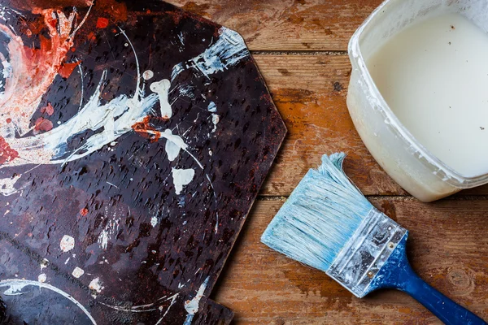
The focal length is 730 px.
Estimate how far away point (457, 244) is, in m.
0.689
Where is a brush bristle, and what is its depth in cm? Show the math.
Position in the image: (318, 216)
Opposite edges: (289, 257), (345, 155)
Span in the image = sqrt((345 - 289)**2 + (257 - 155)**2) = 116 px
Physical span ~ 10.6 cm
Depth = focal length * physical span / span in the image = 730 * 10.6 / 116 = 66.7 cm
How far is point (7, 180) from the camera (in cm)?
69.6
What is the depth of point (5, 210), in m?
0.689
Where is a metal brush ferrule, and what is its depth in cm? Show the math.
Position in the image: (366, 253)
Opposite edges: (343, 286), (389, 218)
Span in the image = sqrt((389 - 343)**2 + (286 - 218)**2) = 82 px
Physical span ~ 7.4 cm
Depth = focal length * physical span / span in the image = 730 * 7.4 / 82 = 65.9 cm
